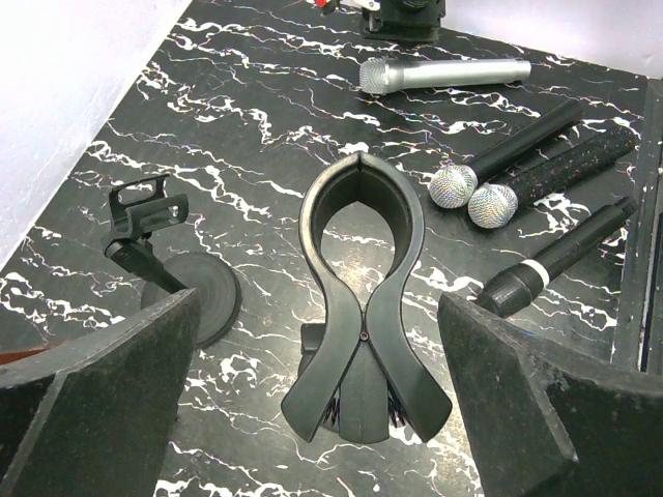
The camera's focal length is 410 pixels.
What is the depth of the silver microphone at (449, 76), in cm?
57.7
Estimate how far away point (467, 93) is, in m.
0.57
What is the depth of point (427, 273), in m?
0.48
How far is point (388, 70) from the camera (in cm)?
53.2
